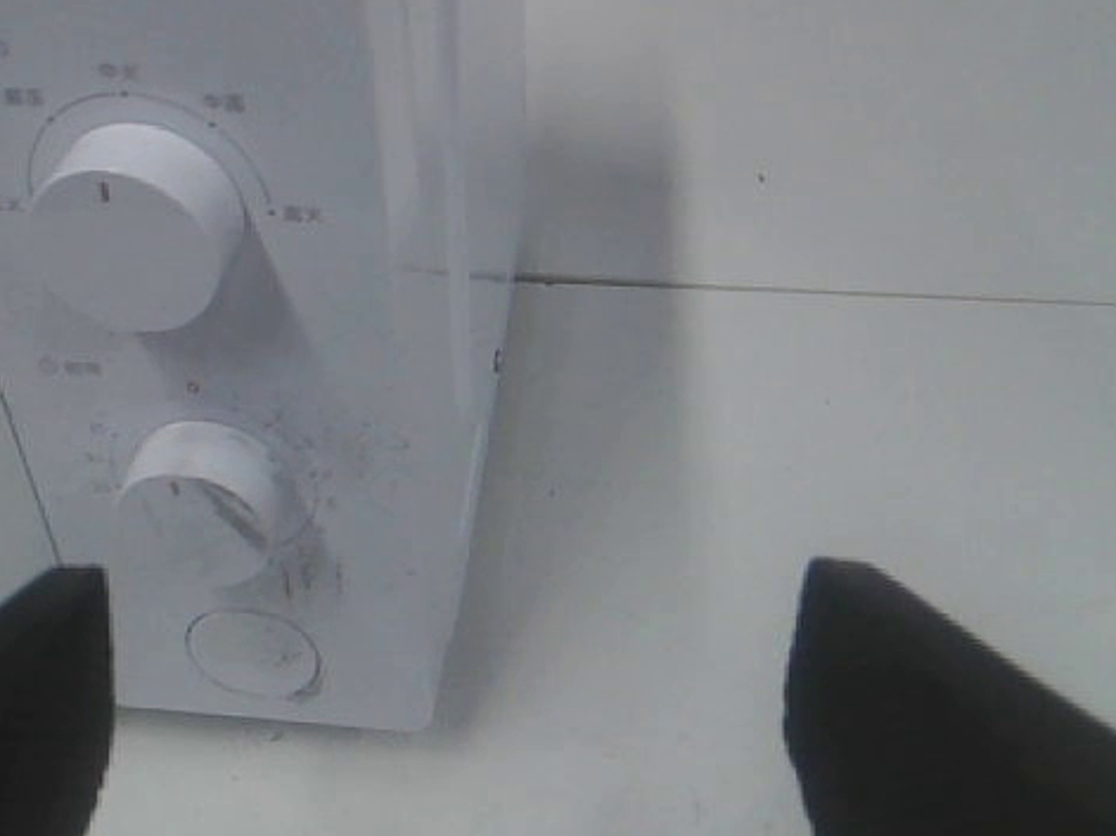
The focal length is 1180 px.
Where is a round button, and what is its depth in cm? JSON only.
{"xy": [136, 214], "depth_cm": 21.3}
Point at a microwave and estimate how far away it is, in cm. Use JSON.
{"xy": [110, 131], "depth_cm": 22.0}
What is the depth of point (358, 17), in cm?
20.5
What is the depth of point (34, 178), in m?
0.23
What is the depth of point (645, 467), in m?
0.43
